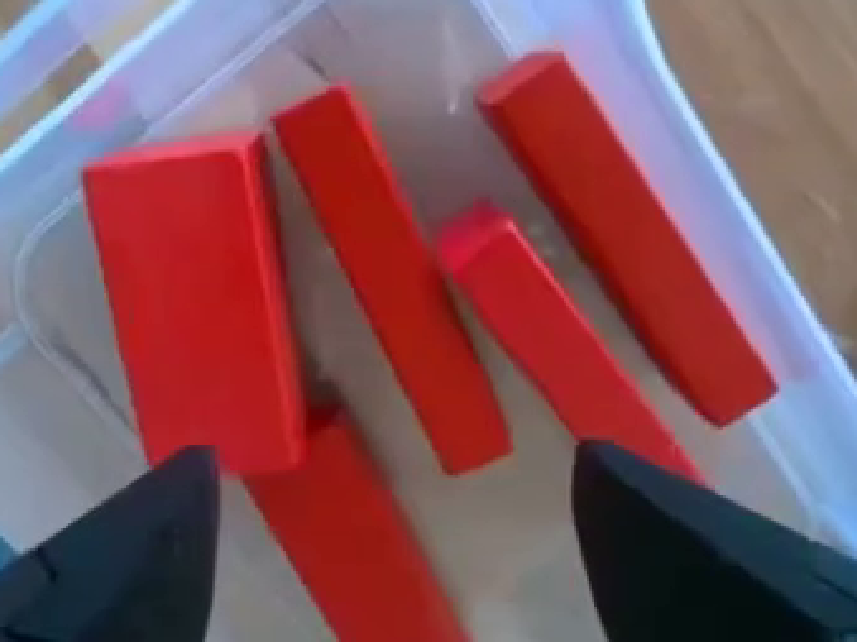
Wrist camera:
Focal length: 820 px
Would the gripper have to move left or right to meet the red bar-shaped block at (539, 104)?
right
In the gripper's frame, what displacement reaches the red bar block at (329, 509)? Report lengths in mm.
left by 10mm, down by 43mm, forward by 60mm
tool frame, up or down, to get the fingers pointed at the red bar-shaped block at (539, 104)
up
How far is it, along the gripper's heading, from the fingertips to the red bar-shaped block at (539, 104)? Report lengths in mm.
58mm
